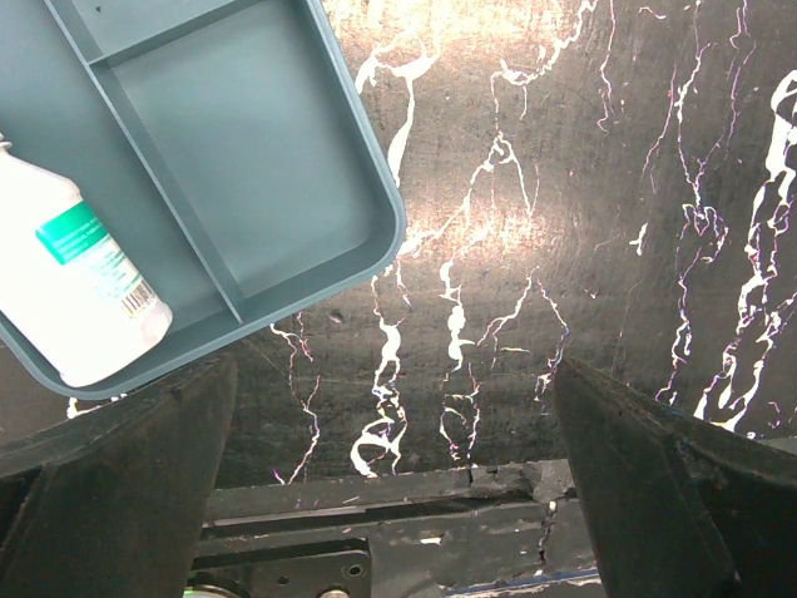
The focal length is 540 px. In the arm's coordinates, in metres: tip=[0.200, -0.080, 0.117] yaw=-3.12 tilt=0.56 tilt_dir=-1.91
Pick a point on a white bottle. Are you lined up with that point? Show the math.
White bottle: pixel (36, 242)
Spot straight below the gripper: (355, 284)
Offset right in the image ≈ -0.105 m
Offset up in the image ≈ 0.026 m
Image right, in the arm's axes = (cos(yaw), sin(yaw)) = (cos(-3.12), sin(-3.12)) = (-1.000, -0.022)
Image up, in the arm's axes = (-sin(yaw), cos(yaw)) = (0.022, -1.000)
Move = offset right * image right + offset up * image up = -0.105 * (-1.000, -0.022) + 0.026 * (0.022, -1.000) = (0.106, -0.024) m
Target = tip + move = (0.200, -0.080) + (0.106, -0.024) = (0.306, -0.104) m
Length of the move = sqrt(0.106^2 + (-0.024)^2) = 0.109 m
Lined up (within 0.02 m)? 0.109 >= 0.02, so no
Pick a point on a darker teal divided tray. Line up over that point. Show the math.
Darker teal divided tray: pixel (218, 161)
Spot straight below the gripper: (355, 284)
Offset right in the image ≈ -0.050 m
Offset up in the image ≈ 0.046 m
Image right, in the arm's axes = (cos(yaw), sin(yaw)) = (cos(-3.12), sin(-3.12)) = (-1.000, -0.022)
Image up, in the arm's axes = (-sin(yaw), cos(yaw)) = (0.022, -1.000)
Move = offset right * image right + offset up * image up = -0.050 * (-1.000, -0.022) + 0.046 * (0.022, -1.000) = (0.051, -0.045) m
Target = tip + move = (0.200, -0.080) + (0.051, -0.045) = (0.251, -0.125) m
Length of the move = sqrt(0.051^2 + (-0.045)^2) = 0.068 m
Lined up already (within 0.02 m)? 0.068 >= 0.02, so no
